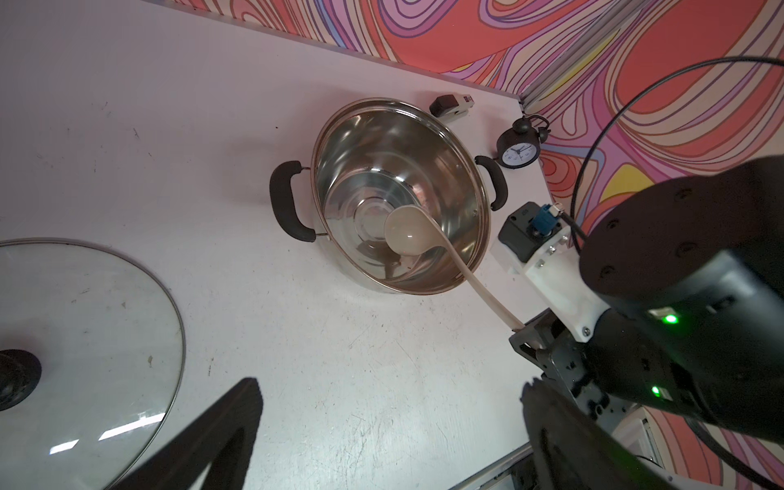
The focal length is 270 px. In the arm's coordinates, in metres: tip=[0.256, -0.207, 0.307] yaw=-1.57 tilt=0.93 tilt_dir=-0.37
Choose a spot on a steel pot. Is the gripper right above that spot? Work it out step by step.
Steel pot: pixel (390, 159)
Going straight down, the gripper lands at: (290, 368)
Offset right in the picture ~ 0.112 m
Offset up in the picture ~ 0.295 m
Picture right, in the arm's axes = (cos(yaw), sin(yaw)) = (cos(-1.57), sin(-1.57)) = (0.001, -1.000)
Picture up, in the arm's axes = (-sin(yaw), cos(yaw)) = (1.000, 0.001)
Move = offset right * picture right + offset up * picture up = 0.112 * (0.001, -1.000) + 0.295 * (1.000, 0.001) = (0.295, -0.112) m
Goal = tip + move = (0.256, -0.207) + (0.295, -0.112) = (0.551, -0.319) m
Distance to move = sqrt(0.295**2 + (-0.112)**2) = 0.316 m
Lined up (within 0.02 m)? 0.316 >= 0.02, so no
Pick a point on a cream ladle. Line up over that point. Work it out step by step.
Cream ladle: pixel (412, 230)
Going straight down, the gripper lands at: (290, 368)
Offset right in the picture ~ 0.140 m
Offset up in the picture ~ 0.174 m
Picture right, in the arm's axes = (cos(yaw), sin(yaw)) = (cos(-1.57), sin(-1.57)) = (0.001, -1.000)
Picture up, in the arm's axes = (-sin(yaw), cos(yaw)) = (1.000, 0.001)
Move = offset right * picture right + offset up * picture up = 0.140 * (0.001, -1.000) + 0.174 * (1.000, 0.001) = (0.174, -0.140) m
Goal = tip + move = (0.256, -0.207) + (0.174, -0.140) = (0.430, -0.347) m
Distance to move = sqrt(0.174**2 + (-0.140)**2) = 0.223 m
Lined up already (within 0.02 m)? 0.223 >= 0.02, so no
